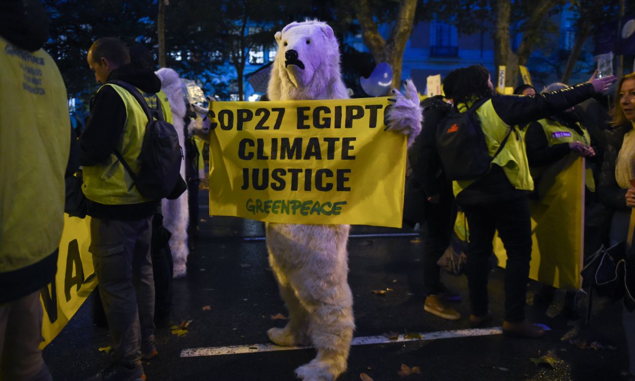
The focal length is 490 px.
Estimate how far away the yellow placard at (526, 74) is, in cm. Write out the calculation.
Endpoints: (522, 65), (528, 84)
Real span ≈ 32.3 cm
Span in pixels = √((528 - 522)² + (84 - 65)²) = 20 px
Distance = focal length · real span / span in pixels = 490 · 32.3 / 20 = 791.3 cm
